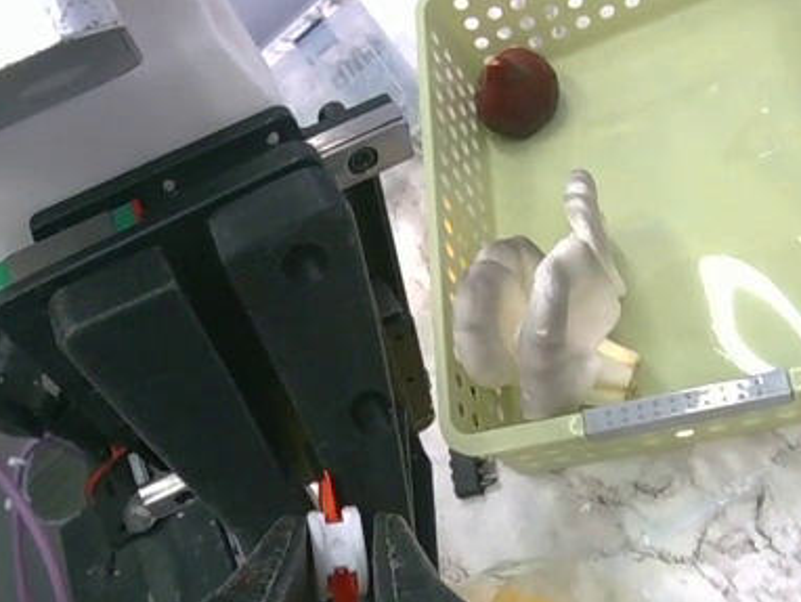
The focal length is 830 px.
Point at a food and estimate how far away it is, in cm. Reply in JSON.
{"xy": [521, 87], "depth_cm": 47.0}
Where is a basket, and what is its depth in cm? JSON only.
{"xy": [739, 118], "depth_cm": 44.2}
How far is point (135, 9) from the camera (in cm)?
11.7
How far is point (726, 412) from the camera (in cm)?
32.1
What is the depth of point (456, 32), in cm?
49.1
